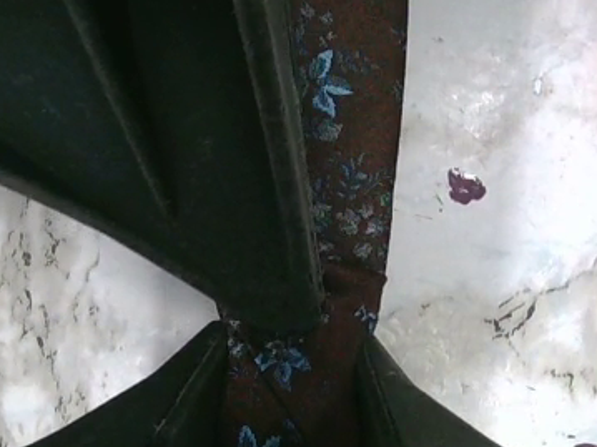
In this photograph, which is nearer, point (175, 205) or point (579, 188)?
point (175, 205)

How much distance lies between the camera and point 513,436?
0.509 ft

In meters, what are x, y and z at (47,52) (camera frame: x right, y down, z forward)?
(-0.035, -0.023, 0.092)

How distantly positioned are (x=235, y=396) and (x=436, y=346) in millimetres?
54

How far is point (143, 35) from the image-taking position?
9.0 centimetres

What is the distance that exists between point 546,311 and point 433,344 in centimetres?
2.9

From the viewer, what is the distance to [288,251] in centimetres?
11.4

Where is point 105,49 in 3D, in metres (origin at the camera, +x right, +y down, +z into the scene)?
(-0.026, -0.023, 0.090)

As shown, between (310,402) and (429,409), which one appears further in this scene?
(310,402)

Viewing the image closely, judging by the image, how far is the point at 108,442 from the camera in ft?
0.26

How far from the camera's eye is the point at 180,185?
0.351ft

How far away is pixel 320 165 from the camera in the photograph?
0.14 metres

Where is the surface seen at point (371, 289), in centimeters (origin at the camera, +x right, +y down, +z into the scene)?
(1.6, 1.4, 13.9)

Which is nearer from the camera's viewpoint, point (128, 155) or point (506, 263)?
point (128, 155)

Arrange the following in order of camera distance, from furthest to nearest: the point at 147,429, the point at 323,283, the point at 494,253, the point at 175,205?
1. the point at 494,253
2. the point at 323,283
3. the point at 175,205
4. the point at 147,429

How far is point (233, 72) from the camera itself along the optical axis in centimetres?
9.3

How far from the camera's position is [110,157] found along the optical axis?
0.10 meters

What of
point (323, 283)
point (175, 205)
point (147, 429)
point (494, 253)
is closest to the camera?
point (147, 429)

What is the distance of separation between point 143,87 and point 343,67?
56mm

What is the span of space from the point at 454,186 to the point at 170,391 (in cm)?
8.4

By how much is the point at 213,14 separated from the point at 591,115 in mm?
104

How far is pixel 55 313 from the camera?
150 mm

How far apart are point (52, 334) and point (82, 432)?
2.77 inches
